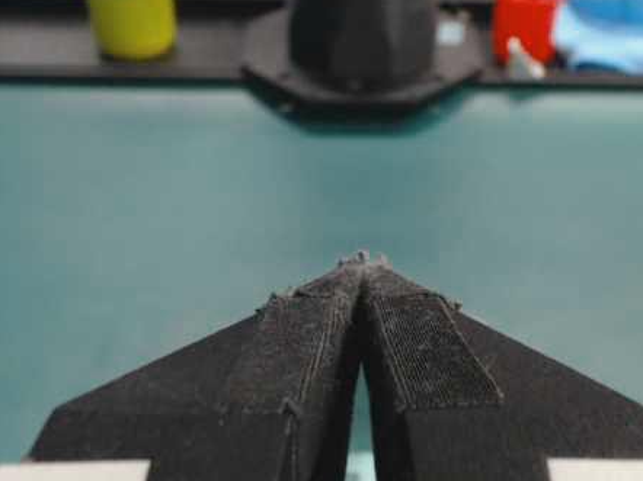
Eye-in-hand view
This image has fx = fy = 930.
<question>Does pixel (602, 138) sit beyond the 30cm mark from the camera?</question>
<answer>yes</answer>
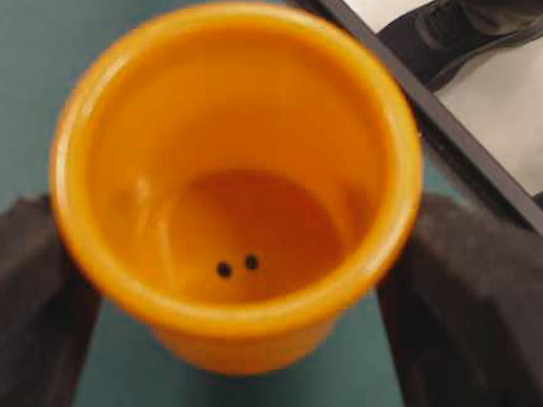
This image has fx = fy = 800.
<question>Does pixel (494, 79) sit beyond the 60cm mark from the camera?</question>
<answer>yes</answer>
